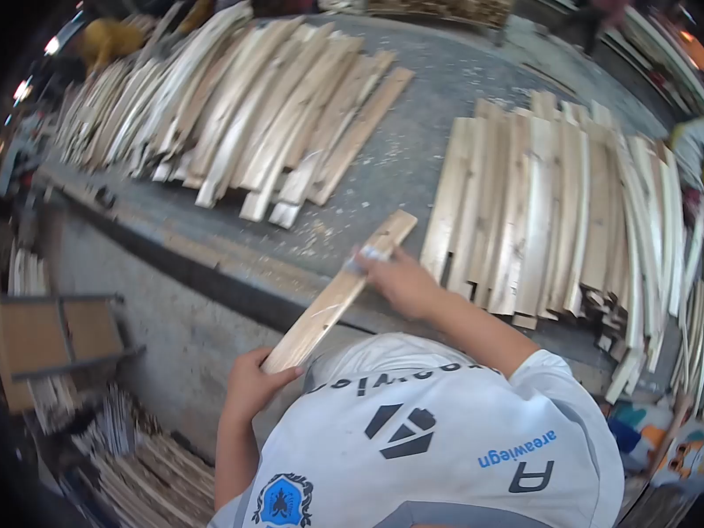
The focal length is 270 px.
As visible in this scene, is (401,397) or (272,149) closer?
(401,397)

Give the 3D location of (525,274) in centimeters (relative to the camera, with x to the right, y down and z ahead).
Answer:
(32.7, 1.6, 43.5)

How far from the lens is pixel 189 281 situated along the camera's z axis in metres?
1.434

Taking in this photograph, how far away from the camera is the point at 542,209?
0.440 metres

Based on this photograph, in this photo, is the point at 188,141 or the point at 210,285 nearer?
the point at 188,141

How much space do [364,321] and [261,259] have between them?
0.876 feet

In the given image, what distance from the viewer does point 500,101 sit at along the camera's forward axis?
1.916 ft

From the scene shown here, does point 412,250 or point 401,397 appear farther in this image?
point 412,250

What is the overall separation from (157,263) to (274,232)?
4.629ft

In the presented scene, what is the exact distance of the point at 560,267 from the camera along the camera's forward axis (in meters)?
0.401

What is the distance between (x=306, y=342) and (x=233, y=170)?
37.4 cm

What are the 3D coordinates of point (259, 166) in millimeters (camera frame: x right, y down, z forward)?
(-191, -200, 506)

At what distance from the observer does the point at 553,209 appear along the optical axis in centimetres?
42.9

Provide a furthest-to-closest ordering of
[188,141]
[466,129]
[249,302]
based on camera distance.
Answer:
[249,302] → [466,129] → [188,141]

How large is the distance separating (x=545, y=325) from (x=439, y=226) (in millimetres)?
345

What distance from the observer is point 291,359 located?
0.389 meters

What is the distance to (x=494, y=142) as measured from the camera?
0.500m

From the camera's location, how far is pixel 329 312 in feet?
1.400

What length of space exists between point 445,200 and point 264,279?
16.97 inches

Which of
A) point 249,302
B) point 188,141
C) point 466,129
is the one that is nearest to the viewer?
point 188,141

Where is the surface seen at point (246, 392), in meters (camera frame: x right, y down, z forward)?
(-0.144, 0.168, 0.312)

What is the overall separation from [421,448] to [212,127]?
0.624 m

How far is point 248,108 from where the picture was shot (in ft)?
1.585
